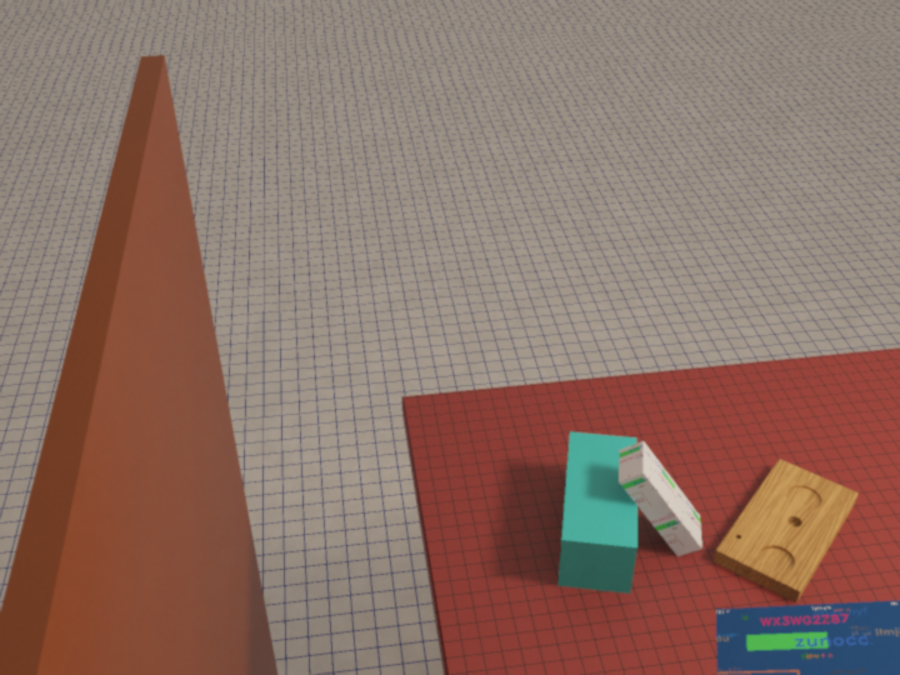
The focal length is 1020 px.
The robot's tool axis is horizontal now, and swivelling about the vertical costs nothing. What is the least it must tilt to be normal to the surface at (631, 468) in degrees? 55 degrees
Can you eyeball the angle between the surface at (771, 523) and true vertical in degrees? 90 degrees
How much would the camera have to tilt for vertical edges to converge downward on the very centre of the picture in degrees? 53 degrees
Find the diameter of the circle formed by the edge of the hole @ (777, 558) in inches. 1.2 inches
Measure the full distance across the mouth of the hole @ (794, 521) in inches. 0.5 inches
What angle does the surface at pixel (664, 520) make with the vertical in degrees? 0 degrees
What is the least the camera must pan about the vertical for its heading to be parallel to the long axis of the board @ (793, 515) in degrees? 37 degrees
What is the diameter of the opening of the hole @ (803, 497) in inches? 1.3 inches
